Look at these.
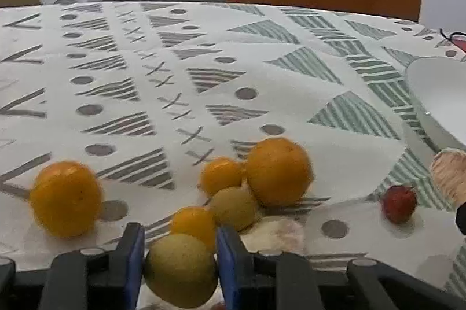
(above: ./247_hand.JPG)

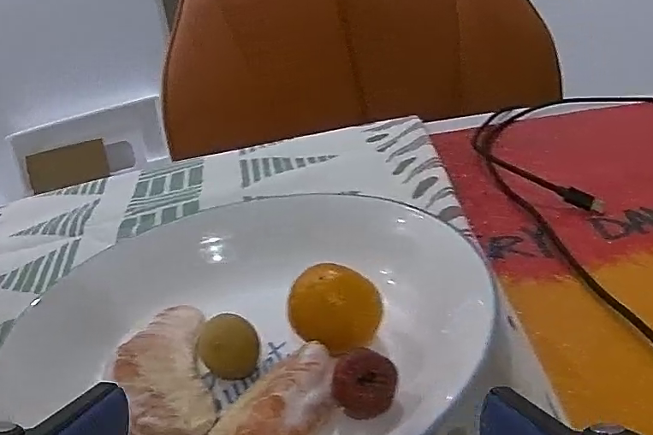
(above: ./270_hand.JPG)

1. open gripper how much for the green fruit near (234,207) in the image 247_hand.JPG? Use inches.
~1.0 inches
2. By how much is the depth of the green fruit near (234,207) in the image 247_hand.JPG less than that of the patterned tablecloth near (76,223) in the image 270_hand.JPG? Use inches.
8.9 inches
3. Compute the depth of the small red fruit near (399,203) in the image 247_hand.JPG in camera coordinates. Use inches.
~9.7 inches
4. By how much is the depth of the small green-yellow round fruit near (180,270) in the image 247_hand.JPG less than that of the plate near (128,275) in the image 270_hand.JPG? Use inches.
7.4 inches
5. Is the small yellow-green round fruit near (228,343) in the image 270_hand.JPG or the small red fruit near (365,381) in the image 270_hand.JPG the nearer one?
the small red fruit
